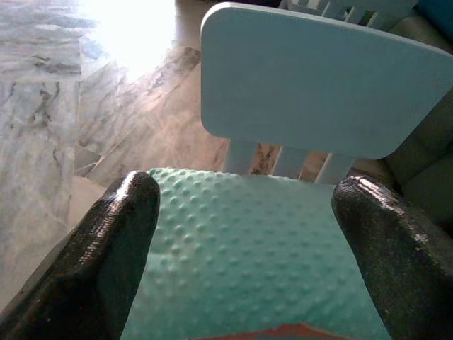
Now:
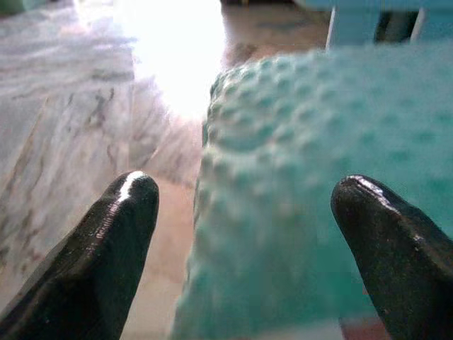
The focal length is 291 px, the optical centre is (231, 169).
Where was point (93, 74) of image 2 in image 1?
[36, 61]
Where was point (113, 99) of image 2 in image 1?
[59, 96]
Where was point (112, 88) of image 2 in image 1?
[57, 82]
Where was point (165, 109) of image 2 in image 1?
[111, 114]
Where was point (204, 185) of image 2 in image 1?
hidden
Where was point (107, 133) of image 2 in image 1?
[53, 135]
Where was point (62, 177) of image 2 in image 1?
[7, 178]
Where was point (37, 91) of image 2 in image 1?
out of view
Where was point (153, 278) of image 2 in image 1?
hidden
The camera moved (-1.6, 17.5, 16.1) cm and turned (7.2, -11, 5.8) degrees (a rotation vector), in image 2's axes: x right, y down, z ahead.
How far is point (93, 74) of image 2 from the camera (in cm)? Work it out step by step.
Match in image 1: (36, 61)
Lens distortion: small
Without the rotation = (36, 61) rotated by (-7.2, 11, -5.8) degrees = (106, 124)
Shift in y = 124 - 74 = 50 px
Pixels from centre = 124 - 169 = -45 px
Depth = (focal length * move down - pixels from centre * move ahead) / shift = (291 * 17.5 - (-45) * 16.1) / 50 = (5092.5 - (-724.5)) / 50 = 5817 / 50 = 116.3 cm
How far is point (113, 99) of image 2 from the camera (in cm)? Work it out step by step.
Match in image 1: (59, 96)
Lens distortion: small
Without the rotation = (59, 96) rotated by (-7.2, 11, -5.8) degrees = (126, 152)
Shift in y = 152 - 99 = 53 px
Pixels from centre = 152 - 169 = -17 px
Depth = (focal length * move down - pixels from centre * move ahead) / shift = (291 * 17.5 - (-17) * 16.1) / 53 = (5092.5 - (-273.7)) / 53 = 5366.2 / 53 = 101.2 cm
